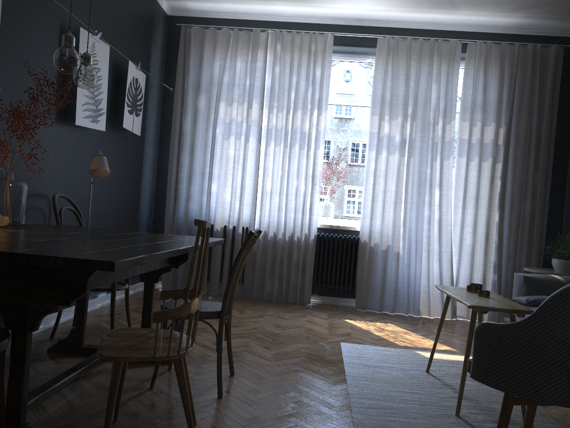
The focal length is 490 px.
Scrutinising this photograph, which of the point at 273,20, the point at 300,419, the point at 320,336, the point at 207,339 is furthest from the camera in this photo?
the point at 273,20

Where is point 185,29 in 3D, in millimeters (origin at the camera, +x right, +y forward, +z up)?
(-1039, 5131, 1994)

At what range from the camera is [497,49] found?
492 cm

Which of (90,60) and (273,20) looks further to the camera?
(273,20)

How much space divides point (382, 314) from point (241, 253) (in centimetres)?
286

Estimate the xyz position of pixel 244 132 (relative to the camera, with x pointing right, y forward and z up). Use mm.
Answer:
(-421, 5150, 927)

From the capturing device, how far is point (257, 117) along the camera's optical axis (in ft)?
16.8

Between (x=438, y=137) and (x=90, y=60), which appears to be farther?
(x=438, y=137)

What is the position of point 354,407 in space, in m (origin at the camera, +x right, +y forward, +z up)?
(0.34, 2.37, -0.89)

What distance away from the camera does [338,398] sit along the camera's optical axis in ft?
8.13

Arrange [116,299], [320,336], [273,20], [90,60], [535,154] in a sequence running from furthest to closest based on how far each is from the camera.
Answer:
[273,20]
[535,154]
[116,299]
[320,336]
[90,60]

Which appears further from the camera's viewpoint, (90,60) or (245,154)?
(245,154)

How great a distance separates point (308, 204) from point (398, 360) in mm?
2194

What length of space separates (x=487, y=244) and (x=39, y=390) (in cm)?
418

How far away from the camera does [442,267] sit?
4885mm

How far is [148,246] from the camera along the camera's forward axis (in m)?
2.02

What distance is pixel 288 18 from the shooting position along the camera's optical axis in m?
5.22

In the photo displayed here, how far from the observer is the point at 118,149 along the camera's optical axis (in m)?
4.35

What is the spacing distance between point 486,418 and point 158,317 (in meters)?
1.67

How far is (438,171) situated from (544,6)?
5.73 feet

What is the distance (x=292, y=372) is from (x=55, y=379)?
4.07 feet

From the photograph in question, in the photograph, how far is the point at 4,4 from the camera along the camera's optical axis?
8.89 ft

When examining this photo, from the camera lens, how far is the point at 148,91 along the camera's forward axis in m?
4.96
